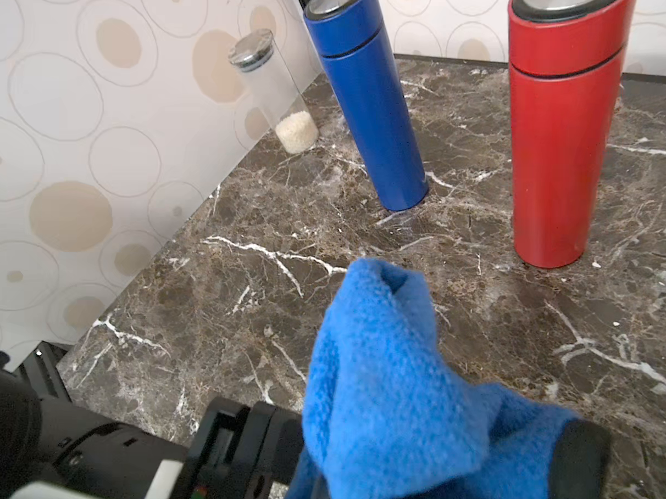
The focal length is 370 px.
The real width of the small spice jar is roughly 60 millimeters.
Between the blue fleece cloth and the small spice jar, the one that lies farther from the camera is the small spice jar.
